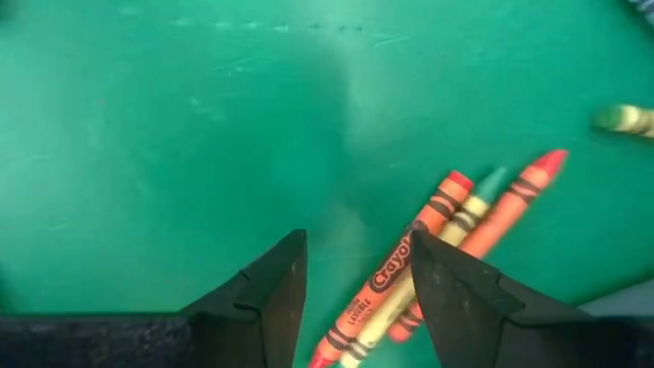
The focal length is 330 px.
Would nudging the orange-red crayon seen at (455, 187) leftward in the camera's view give it more room from the yellow-green crayon seen at (623, 118)?
[a] no
[b] yes
b
If the camera photo were rotated 360 degrees, which side of the yellow-green crayon seen at (623, 118) would the orange-red crayon seen at (455, 187) appear on: left or right?
[a] right
[b] left
b
Taking image rows numbered from the top, is the row of the orange-red crayon seen at (455, 187) minus the row of the yellow-green crayon seen at (623, 118) negative or positive?
[a] negative
[b] positive
b
Measuring in pixels up from the bottom edge of the photo, is the orange-red crayon seen at (455, 187) at a greater height than the yellow-green crayon seen at (623, 118)?
[a] yes
[b] no
b
